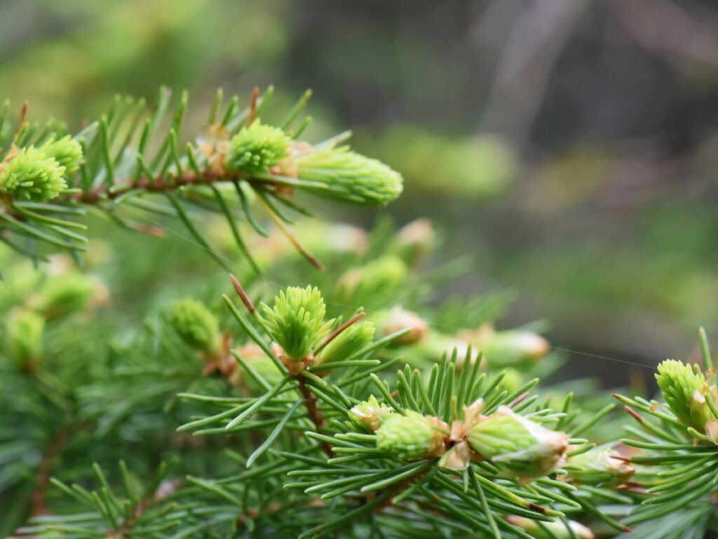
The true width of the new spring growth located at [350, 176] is 0.4 inches.
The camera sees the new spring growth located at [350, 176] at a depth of 9.3 inches.
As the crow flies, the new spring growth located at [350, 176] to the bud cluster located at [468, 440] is 2.8 inches.
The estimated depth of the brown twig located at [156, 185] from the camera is 9.7 inches.
